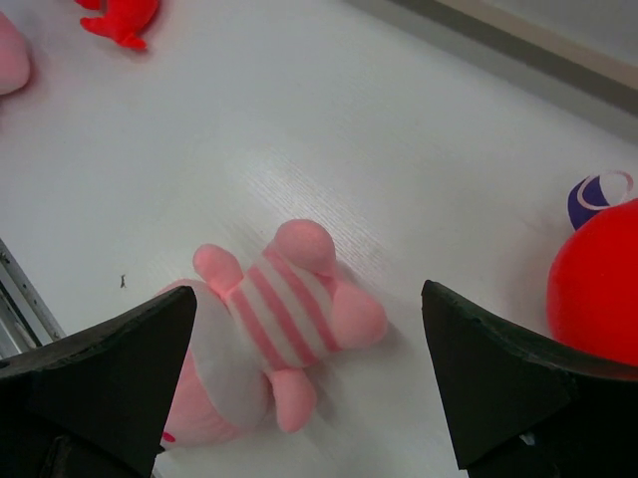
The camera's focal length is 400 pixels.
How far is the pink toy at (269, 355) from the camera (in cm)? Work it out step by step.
Physical size ≈ 10.9 cm
Opposite edges: (256, 259), (280, 427)
Size in pixels = √((280 - 256)² + (427 - 259)²) = 170 px
Distance = focal length × physical size / size in pixels = 400 × 10.9 / 170 = 25.6 cm
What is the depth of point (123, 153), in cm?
38.8
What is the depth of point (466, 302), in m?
0.12
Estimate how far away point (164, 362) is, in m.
0.12
